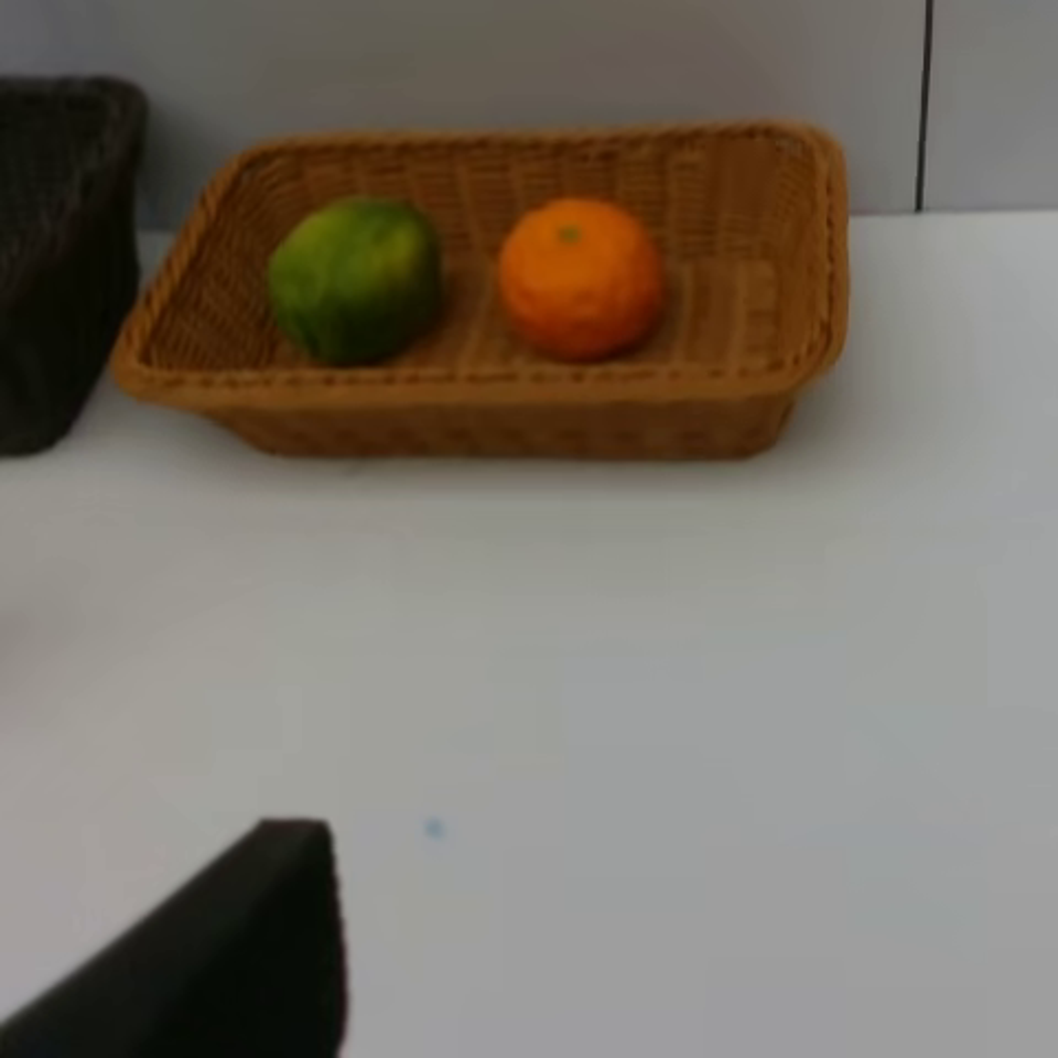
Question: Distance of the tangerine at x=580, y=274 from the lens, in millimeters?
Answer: About 564 millimeters

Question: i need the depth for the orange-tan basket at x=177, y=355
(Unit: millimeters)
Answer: About 561 millimeters

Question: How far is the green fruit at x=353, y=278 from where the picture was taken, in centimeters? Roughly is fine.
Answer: About 57 centimeters

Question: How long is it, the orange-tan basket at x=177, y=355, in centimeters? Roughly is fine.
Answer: About 29 centimeters

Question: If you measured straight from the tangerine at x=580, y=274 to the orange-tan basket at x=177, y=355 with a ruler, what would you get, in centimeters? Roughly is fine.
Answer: About 17 centimeters

